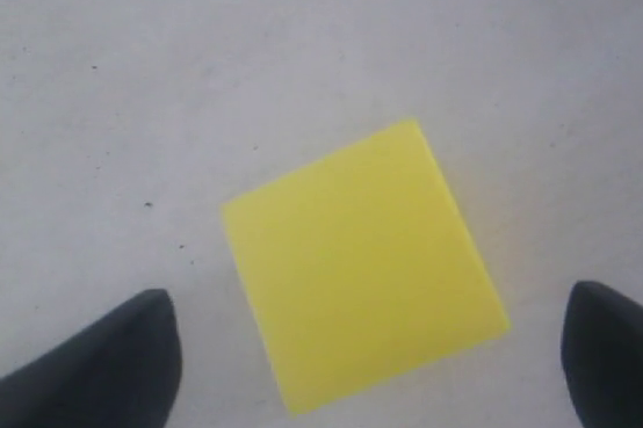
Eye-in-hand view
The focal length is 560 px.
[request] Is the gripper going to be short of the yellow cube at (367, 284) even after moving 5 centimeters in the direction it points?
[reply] no
